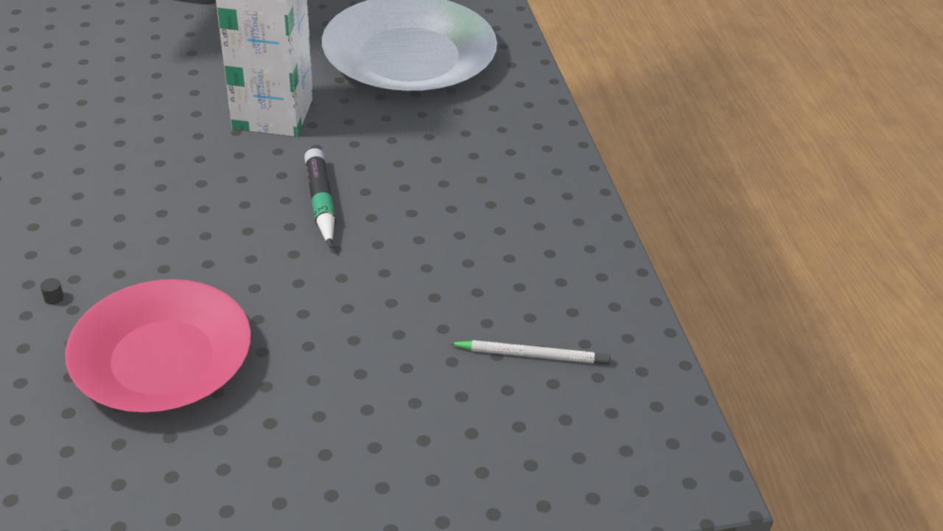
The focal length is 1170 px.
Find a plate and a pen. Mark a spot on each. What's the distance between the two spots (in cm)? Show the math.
Plate: at (158, 345), depth ≈ 93.9 cm
Pen: at (535, 352), depth ≈ 94.6 cm
Offset across the image ≈ 30.3 cm
Depth offset = 94.6 − 93.9 = 0.7 cm
Total distance = √(offset across the image² + depth offset²) = √(30.3² + 0.7²) = 30.3 cm
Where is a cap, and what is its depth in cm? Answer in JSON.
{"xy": [51, 291], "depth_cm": 96.4}
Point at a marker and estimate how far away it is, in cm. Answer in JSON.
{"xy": [320, 193], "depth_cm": 106.3}
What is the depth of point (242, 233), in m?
1.047
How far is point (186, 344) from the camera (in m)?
0.942
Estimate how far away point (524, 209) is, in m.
1.087
